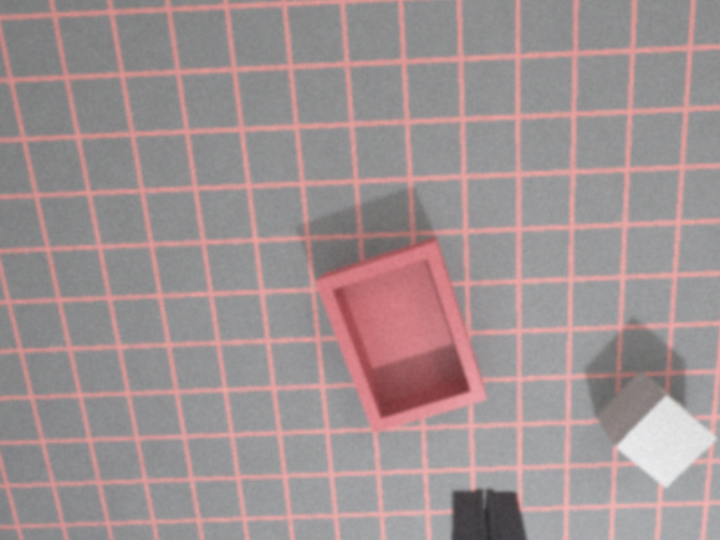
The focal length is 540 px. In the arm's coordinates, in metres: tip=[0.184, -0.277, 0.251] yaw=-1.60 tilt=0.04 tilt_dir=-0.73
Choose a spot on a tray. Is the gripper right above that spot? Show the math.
Tray: at (403, 335)
Spot straight below the gripper: (461, 339)
Error right in the image ≈ -0.037 m
Error up in the image ≈ -0.005 m
Image right, in the arm's axes = (cos(yaw), sin(yaw)) = (cos(-1.60), sin(-1.60)) = (-0.029, -1.000)
Image up, in the arm's axes = (-sin(yaw), cos(yaw)) = (1.000, -0.029)
Move = error right · image right + error up · image up = -0.037 · (-0.029, -1.000) + (-0.005) · (1.000, -0.029) = (-0.004, 0.037) m
New position = tip + move = (0.184, -0.277) + (-0.004, 0.037) = (0.180, -0.240) m
Distance to move = √((-0.004)² + 0.037²) = 0.037 m
Lined up (within 0.02 m)? 0.037 ≥ 0.02, so no
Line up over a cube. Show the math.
Cube: at (654, 430)
Spot straight below the gripper: (461, 339)
Error right in the image ≈ 0.114 m
Error up in the image ≈ -0.051 m
Image right, in the arm's axes = (cos(yaw), sin(yaw)) = (cos(-1.60), sin(-1.60)) = (-0.029, -1.000)
Image up, in the arm's axes = (-sin(yaw), cos(yaw)) = (1.000, -0.029)
Move = error right · image right + error up · image up = 0.114 · (-0.029, -1.000) + (-0.051) · (1.000, -0.029) = (-0.054, -0.113) m
New position = tip + move = (0.184, -0.277) + (-0.054, -0.113) = (0.130, -0.390) m
Distance to move = √((-0.054)² + (-0.113)²) = 0.125 m
Lined up already (within 0.02 m)? 0.125 ≥ 0.02, so no
